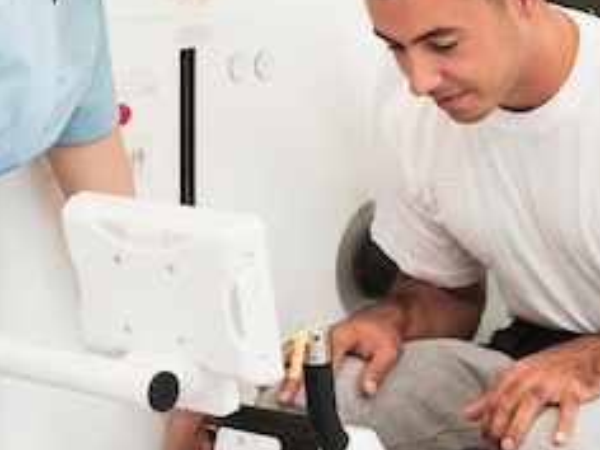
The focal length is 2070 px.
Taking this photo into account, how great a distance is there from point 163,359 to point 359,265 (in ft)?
2.22

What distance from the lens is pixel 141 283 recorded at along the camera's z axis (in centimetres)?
185

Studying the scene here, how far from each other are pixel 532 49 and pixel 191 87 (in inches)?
15.6

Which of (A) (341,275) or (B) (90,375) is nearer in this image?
(B) (90,375)

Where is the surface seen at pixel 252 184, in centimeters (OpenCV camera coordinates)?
(-5, -5, 233)

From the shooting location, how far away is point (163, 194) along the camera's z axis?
7.40 feet

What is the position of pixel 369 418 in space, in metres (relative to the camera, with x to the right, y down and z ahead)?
(0.07, 0.20, 2.16)

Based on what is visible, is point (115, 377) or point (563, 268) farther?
point (563, 268)

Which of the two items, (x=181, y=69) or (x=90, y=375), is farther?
(x=181, y=69)

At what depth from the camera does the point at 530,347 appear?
7.51 feet

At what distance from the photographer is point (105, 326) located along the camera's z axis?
1.90 metres

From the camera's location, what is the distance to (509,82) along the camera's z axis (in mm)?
2059

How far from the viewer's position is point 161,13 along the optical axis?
2.21 m

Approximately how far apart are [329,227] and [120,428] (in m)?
0.38

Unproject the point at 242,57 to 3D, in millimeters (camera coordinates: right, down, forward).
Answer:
(-64, -186, 2295)

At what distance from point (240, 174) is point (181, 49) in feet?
0.55

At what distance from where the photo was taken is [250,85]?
2.31 m

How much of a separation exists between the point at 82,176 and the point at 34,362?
262 mm

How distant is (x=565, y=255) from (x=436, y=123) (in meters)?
0.20

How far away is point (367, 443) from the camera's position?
1917 mm

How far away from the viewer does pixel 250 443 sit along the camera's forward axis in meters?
2.09
